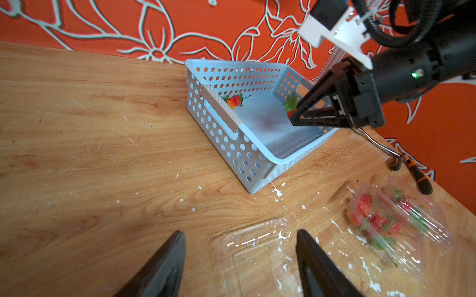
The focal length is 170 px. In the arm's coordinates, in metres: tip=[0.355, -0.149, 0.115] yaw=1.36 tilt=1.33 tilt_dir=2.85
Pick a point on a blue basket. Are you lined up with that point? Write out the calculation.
Blue basket: pixel (255, 124)
Spot straight below the gripper: (206, 279)
Gap right in the image ≈ 0.065 m
Gap up in the image ≈ 0.251 m
Image right, in the arm's axes = (cos(yaw), sin(yaw)) = (cos(1.36), sin(1.36)) = (0.209, 0.978)
Image up, in the arm's axes = (-sin(yaw), cos(yaw)) = (-0.978, 0.209)
Move = gap right · image right + gap up · image up = 0.065 · (0.209, 0.978) + 0.251 · (-0.978, 0.209) = (-0.232, 0.116) m
Target = tip + move = (0.355, -0.149) + (-0.232, 0.116) = (0.123, -0.033) m
Distance to move = √((-0.232)² + 0.116²) = 0.259 m
Lined up (within 0.02 m)? 0.259 ≥ 0.02, so no
